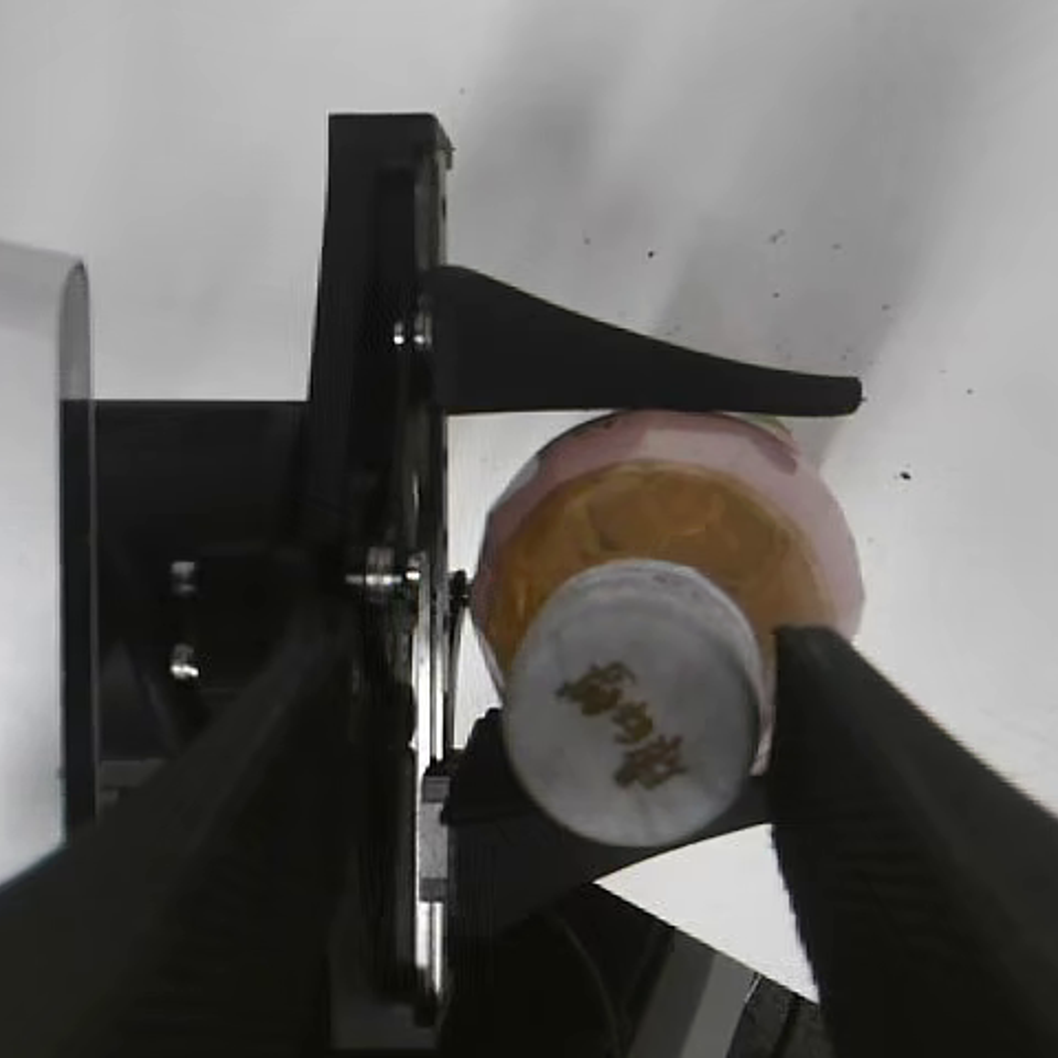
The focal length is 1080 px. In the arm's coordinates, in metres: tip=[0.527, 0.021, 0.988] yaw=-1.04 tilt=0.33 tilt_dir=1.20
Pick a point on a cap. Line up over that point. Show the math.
Cap: pixel (638, 702)
Where the gripper would land: (563, 713)
Error right in the picture ~ 0.009 m
Error up in the picture ~ 0.003 m
Picture right, in the arm's axes = (cos(yaw), sin(yaw)) = (cos(-1.04), sin(-1.04)) = (0.506, -0.862)
Picture up, in the arm's axes = (-sin(yaw), cos(yaw)) = (0.862, 0.506)
Move = error right * picture right + error up * picture up = 0.009 * (0.506, -0.862) + 0.003 * (0.862, 0.506) = (0.007, -0.006) m
Goal = tip + move = (0.527, 0.021) + (0.007, -0.006) = (0.534, 0.015) m
Distance to move = sqrt(0.007**2 + (-0.006)**2) = 0.009 m
Lined up to begin with (within 0.02 m)? 0.009 < 0.02, so yes
